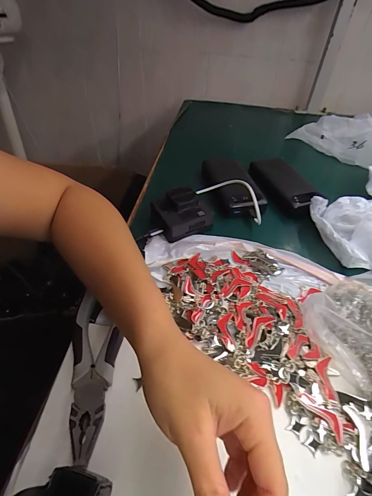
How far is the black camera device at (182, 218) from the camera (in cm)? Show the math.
Edges: (162, 233), (210, 207)
Actual span ~ 8.3 cm
Span in the image = sqrt((210 - 162)**2 + (233 - 207)**2) = 55 px
Focal length ~ 290 px
Distance from the camera = focal length * actual span / span in the image = 290 * 8.3 / 55 = 43.8 cm
